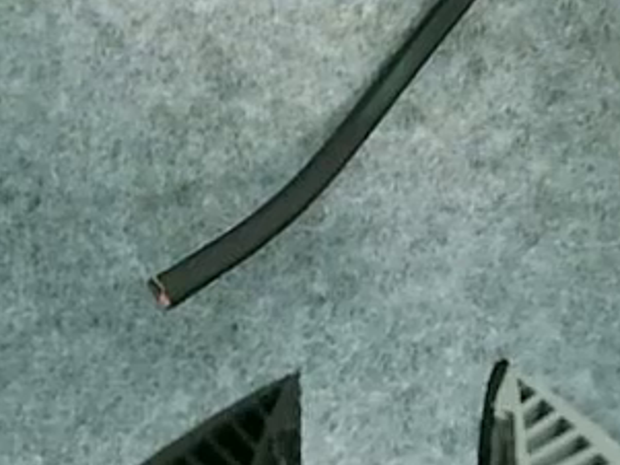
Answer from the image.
- For this image, is the surface at (196, 356) less than 0.073 meters away from the camera?
1) No 2) Yes
- 1) No
- Distance of the surface at (56, 334) relative to the surface at (340, 122)?
1) 0.031 meters 2) 0.062 meters
- 2) 0.062 meters
- What's the difference between how far the surface at (310, 402) is and how far the surface at (233, 435) is from the camera?
1) 0.020 meters 2) 0.010 meters 3) 0.042 meters
- 3) 0.042 meters
- Is the surface at (614, 122) at less than 0.3 meters from the camera?
1) Yes 2) No
- 1) Yes
